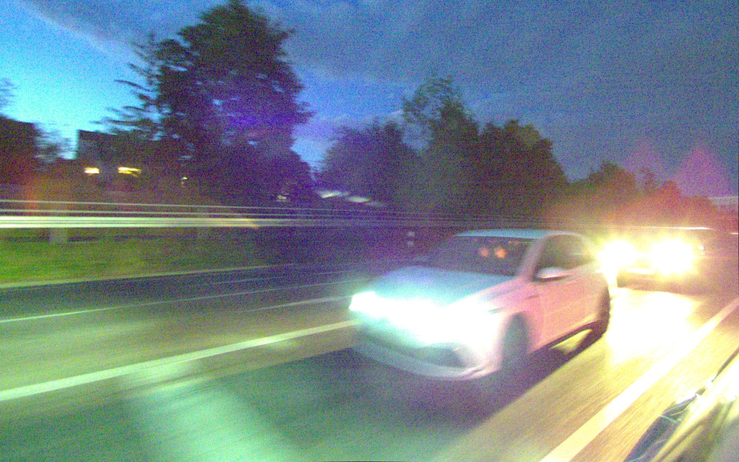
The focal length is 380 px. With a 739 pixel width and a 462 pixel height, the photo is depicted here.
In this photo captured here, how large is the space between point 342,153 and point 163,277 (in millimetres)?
39134

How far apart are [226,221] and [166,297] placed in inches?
256

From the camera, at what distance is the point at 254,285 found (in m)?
9.50

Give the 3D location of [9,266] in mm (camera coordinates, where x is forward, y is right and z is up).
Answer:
(9636, -8966, -959)

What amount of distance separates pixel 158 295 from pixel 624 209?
58.4 metres

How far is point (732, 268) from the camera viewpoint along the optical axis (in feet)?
45.1

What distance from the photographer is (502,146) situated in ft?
107

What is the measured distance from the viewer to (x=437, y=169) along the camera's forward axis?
2828cm

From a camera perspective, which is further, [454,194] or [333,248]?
[454,194]

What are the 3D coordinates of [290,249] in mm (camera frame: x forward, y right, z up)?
(14835, -2899, -850)

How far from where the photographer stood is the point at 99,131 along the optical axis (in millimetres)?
16041

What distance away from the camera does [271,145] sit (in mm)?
19022

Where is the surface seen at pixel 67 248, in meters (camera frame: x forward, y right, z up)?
(10.92, -8.48, -0.60)

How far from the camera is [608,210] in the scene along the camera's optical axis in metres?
47.9

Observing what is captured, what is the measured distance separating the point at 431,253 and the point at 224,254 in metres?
9.81

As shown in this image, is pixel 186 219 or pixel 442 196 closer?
pixel 186 219

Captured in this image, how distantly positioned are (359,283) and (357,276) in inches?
56.9

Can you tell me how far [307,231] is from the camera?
20.0 metres

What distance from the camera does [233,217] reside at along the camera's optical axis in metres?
17.5

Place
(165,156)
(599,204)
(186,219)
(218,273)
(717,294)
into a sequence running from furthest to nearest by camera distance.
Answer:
(599,204), (165,156), (186,219), (218,273), (717,294)

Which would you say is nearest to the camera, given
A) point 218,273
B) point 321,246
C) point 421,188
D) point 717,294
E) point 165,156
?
point 717,294

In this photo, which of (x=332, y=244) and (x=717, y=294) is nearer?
(x=717, y=294)

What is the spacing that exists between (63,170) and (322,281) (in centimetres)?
2951
